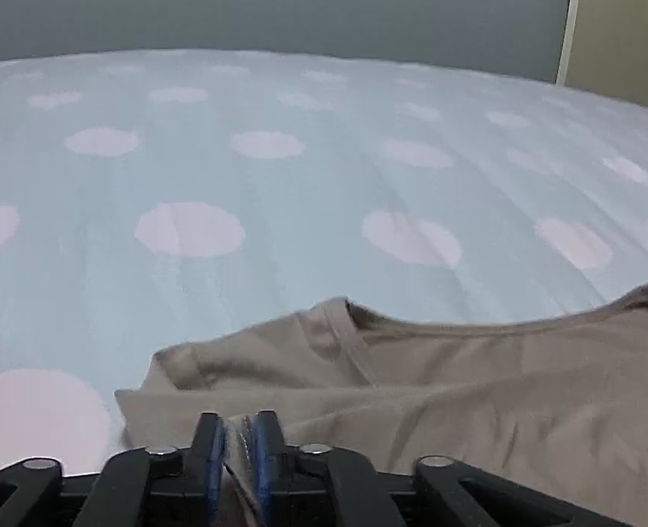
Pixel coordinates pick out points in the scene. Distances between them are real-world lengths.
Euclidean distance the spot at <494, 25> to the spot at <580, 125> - 106.1 cm
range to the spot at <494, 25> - 167.0 cm
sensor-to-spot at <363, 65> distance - 91.3 cm
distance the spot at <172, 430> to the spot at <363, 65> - 83.9 cm
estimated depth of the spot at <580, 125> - 79.1 cm
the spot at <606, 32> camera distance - 167.7 cm
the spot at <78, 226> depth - 33.7 cm
